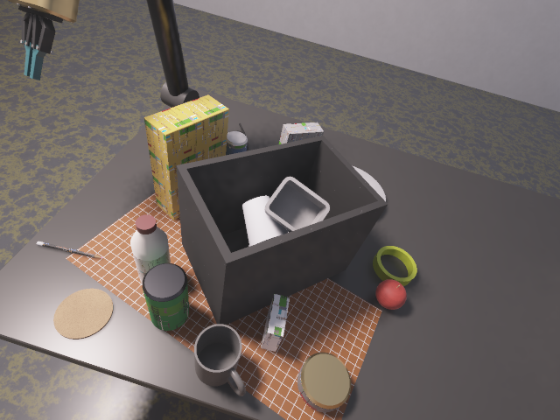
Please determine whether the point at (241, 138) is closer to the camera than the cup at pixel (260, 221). No
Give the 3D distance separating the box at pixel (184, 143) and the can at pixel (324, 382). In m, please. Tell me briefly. Roughly 0.478 metres in a straight line.
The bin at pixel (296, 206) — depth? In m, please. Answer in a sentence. That's 0.575 metres.
